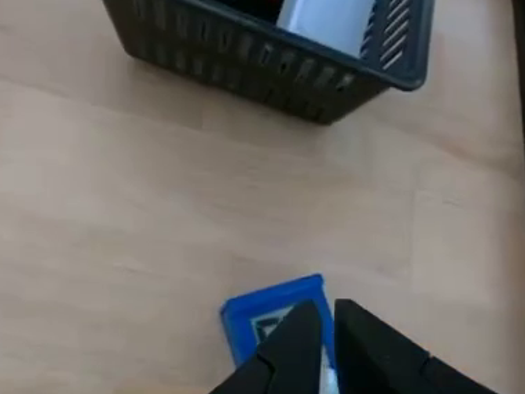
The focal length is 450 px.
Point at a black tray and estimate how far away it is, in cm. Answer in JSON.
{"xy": [250, 51], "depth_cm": 16.2}
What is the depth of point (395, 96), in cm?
22.6
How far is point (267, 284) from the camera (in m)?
0.174
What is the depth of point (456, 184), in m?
0.221
